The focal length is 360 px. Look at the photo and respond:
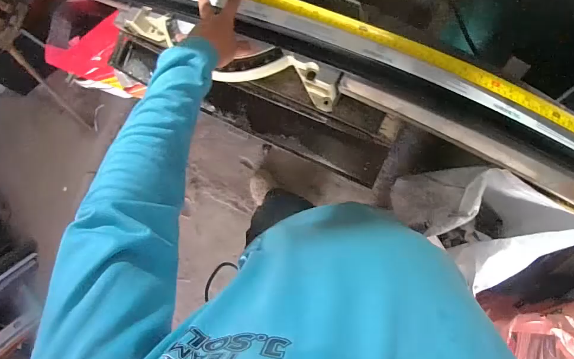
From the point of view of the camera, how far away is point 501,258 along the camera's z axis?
2.143 ft

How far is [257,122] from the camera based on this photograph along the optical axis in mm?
692

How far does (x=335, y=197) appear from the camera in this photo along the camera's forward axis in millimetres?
1461

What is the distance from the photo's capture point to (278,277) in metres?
0.33

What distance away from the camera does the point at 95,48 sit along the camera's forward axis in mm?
922

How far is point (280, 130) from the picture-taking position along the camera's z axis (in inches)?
26.26

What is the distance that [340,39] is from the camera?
0.50 metres

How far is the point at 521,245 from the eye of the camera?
61.6 cm

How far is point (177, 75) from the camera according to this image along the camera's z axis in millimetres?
401
